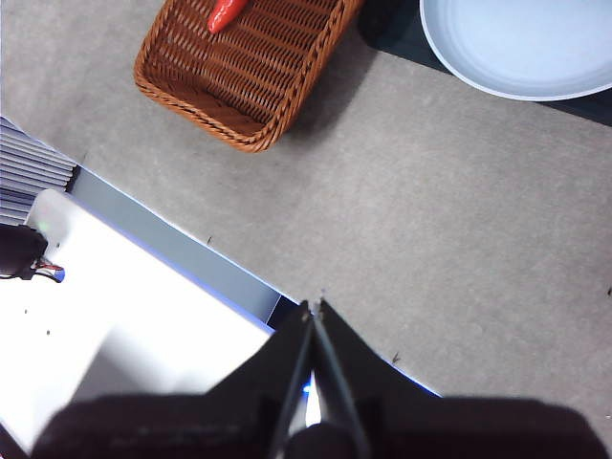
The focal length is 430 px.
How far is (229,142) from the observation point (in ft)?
1.21

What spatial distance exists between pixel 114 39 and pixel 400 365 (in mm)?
505

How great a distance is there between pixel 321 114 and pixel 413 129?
8.9cm

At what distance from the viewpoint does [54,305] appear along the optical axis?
510 mm

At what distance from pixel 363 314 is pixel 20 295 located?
0.44 meters

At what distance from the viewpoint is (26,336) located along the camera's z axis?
52.1cm

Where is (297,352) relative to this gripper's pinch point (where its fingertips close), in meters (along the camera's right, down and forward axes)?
(-0.004, -0.002, -0.028)

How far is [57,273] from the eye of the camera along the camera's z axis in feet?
1.68

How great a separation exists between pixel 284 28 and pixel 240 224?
0.20 meters

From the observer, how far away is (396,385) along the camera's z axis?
82 millimetres

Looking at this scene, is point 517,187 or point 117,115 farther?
point 117,115

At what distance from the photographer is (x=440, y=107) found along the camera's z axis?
36.8 cm

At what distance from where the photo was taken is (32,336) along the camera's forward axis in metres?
0.52

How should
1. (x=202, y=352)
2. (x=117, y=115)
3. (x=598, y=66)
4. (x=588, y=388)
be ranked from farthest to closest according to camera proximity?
(x=117, y=115) > (x=202, y=352) > (x=598, y=66) > (x=588, y=388)

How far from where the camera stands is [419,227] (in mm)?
360

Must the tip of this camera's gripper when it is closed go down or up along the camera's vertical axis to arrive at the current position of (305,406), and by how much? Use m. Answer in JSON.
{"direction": "down", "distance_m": 0.019}

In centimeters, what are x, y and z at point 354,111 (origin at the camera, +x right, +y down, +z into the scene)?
(3.7, -10.8, 39.7)

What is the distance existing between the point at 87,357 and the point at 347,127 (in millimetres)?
375

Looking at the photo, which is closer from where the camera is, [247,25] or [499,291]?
[499,291]

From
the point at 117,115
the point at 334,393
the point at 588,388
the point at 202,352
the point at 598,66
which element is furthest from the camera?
the point at 117,115

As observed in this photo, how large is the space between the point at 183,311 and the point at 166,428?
0.41 metres

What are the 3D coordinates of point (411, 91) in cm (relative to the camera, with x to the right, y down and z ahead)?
(8.6, -12.0, 38.0)

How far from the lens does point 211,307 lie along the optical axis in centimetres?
42.7

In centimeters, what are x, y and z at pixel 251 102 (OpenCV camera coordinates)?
(-6.1, -12.5, 42.9)

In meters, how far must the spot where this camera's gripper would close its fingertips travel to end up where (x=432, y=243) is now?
0.25

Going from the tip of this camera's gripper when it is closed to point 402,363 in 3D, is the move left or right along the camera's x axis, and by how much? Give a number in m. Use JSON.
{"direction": "right", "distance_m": 0.070}

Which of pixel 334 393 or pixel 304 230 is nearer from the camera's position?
pixel 334 393
